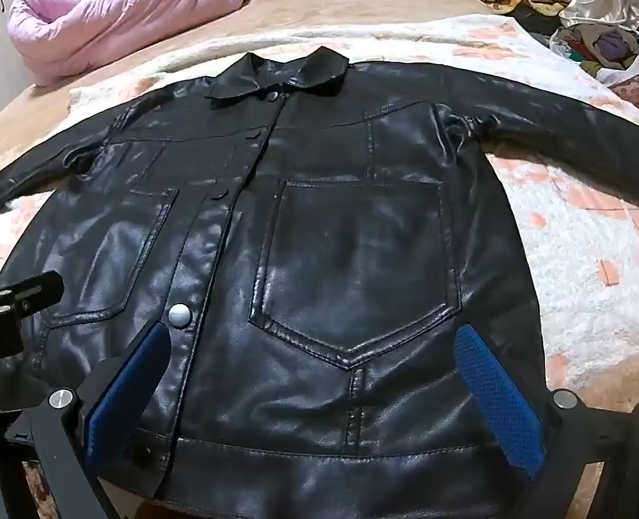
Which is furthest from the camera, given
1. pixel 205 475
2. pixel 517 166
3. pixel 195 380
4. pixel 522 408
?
pixel 517 166

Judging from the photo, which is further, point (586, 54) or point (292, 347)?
point (586, 54)

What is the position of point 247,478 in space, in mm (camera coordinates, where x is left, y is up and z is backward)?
(36, -116, -155)

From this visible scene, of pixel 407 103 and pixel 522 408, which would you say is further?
pixel 407 103

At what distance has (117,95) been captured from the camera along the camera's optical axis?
533 mm

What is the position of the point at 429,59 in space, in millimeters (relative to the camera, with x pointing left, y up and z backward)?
(-174, 308, -466)

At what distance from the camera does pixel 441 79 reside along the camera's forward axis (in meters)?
0.362

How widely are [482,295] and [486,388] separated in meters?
0.111

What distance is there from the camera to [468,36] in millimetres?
578

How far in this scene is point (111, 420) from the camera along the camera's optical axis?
70mm

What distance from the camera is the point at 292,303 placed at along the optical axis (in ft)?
0.702

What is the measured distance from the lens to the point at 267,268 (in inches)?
9.08

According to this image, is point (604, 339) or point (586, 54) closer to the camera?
point (604, 339)

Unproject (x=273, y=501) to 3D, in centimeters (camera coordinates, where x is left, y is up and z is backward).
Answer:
(2.2, -12.3, -14.5)

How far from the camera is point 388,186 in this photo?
269 mm

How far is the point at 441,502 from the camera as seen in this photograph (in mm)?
130

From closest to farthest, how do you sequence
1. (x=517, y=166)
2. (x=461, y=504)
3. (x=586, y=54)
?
(x=461, y=504) → (x=517, y=166) → (x=586, y=54)

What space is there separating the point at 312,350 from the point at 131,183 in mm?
269

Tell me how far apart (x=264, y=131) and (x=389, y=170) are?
0.149 metres

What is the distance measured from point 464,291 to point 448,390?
6.0 cm

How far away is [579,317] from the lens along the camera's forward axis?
185 millimetres

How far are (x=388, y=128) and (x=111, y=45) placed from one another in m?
1.065

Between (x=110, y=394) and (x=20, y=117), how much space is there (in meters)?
1.199
